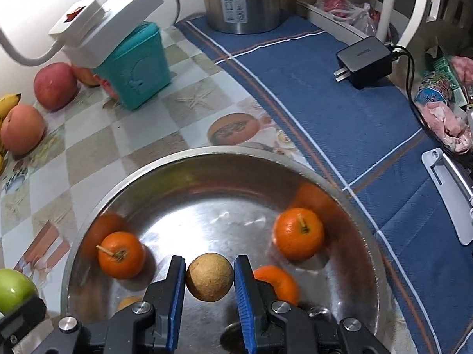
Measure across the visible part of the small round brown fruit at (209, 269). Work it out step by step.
Real span ≈ 2.5 cm
Endpoints: (209, 252), (209, 302)
Span in pixels = 302 − 252 = 50 px
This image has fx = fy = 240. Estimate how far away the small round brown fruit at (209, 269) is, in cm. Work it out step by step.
Distance = focal length × real span ÷ span in pixels = 240 × 2.5 ÷ 50 = 12.0 cm
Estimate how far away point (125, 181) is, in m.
0.182
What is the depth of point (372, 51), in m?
0.189
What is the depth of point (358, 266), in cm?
13.8
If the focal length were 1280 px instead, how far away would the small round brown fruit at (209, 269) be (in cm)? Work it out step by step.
Distance = focal length × real span ÷ span in pixels = 1280 × 2.5 ÷ 50 = 64.0 cm
